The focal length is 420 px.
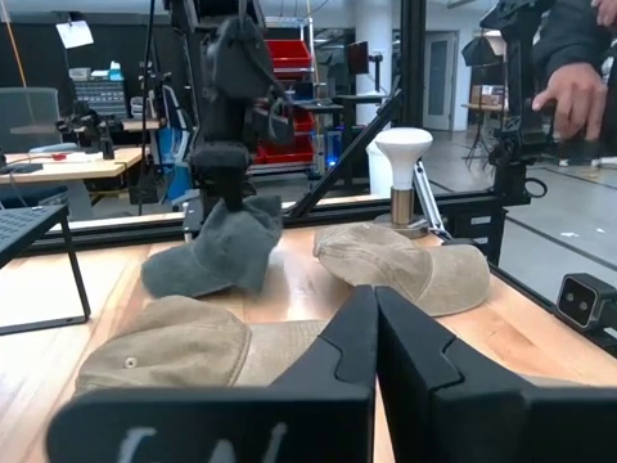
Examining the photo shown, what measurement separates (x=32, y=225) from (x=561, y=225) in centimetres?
370.7

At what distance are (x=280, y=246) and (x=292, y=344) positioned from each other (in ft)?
1.08

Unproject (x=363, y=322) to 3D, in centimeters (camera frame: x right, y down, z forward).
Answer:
(1.1, 1.8, 8.2)

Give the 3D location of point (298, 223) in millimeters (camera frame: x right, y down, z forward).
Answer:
(-16, -16, 793)

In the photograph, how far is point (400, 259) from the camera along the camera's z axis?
47.4cm

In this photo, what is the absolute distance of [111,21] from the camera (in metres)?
4.39

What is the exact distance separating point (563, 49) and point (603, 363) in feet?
1.61

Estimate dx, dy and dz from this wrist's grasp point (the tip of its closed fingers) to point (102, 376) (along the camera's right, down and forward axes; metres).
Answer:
(-0.175, 0.090, 0.219)

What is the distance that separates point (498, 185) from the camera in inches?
32.74

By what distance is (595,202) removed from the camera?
12.294 ft

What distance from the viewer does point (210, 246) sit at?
0.52 m

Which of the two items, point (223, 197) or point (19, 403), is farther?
point (223, 197)

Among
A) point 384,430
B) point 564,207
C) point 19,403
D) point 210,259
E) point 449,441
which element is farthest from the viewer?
point 564,207

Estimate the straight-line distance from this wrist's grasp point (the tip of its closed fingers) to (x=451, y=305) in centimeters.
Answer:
39.1

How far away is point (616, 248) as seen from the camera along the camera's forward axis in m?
2.78

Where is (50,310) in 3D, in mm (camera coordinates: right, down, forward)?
(-312, 96, 526)

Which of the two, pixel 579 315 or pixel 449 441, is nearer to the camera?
pixel 449 441

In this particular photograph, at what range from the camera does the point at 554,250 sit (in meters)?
2.88

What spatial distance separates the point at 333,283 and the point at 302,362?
0.49 meters

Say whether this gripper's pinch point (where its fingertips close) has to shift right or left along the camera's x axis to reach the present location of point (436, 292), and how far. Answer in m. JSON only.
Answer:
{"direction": "right", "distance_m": 0.128}

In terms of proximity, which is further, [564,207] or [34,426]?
[564,207]

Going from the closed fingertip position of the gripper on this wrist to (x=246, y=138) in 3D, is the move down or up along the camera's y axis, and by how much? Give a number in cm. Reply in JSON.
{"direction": "up", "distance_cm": 13.4}

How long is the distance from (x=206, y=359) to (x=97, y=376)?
0.08m

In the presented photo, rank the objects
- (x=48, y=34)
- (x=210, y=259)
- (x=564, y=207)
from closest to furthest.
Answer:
(x=210, y=259)
(x=564, y=207)
(x=48, y=34)

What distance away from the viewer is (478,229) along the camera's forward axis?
0.84 meters

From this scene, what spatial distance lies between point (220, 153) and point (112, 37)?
4.78 metres

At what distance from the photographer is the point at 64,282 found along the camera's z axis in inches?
23.69
